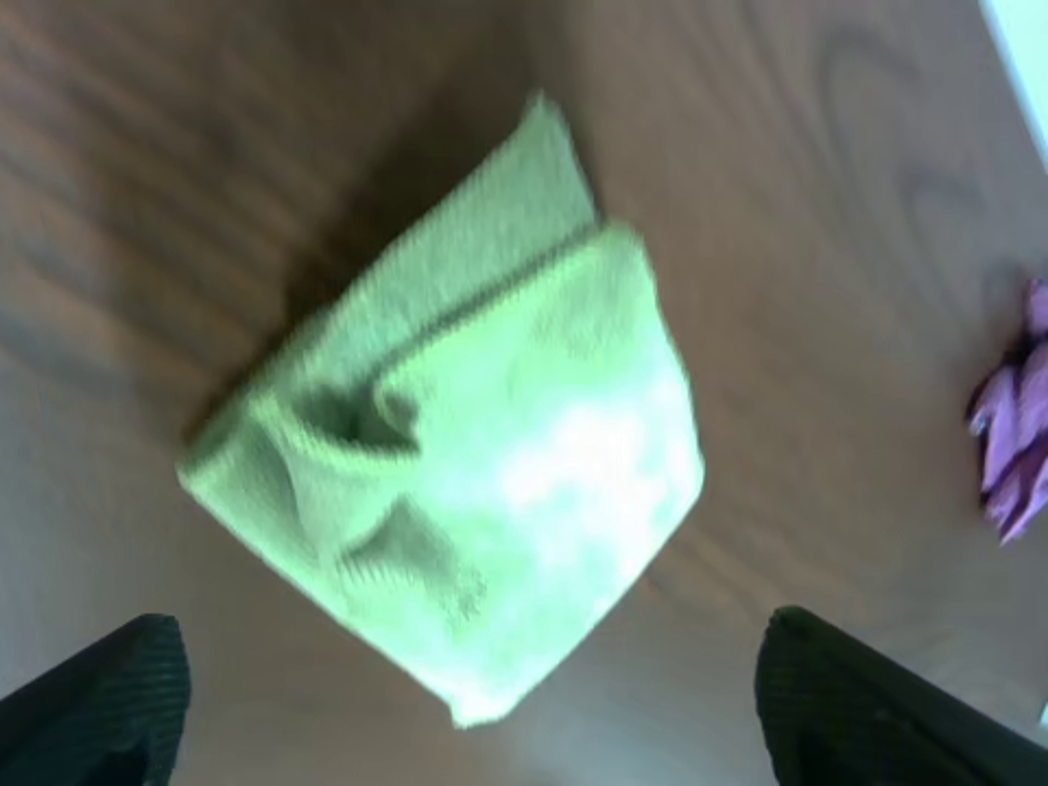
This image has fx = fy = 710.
Please check if the cloth at [446, 461]'s width goes beyond 0.052 metres.
[A] No [B] Yes
=> B
I want to know how far the cloth at [446, 461] is from the camera.
[A] 0.191 metres [B] 0.117 metres
=> A
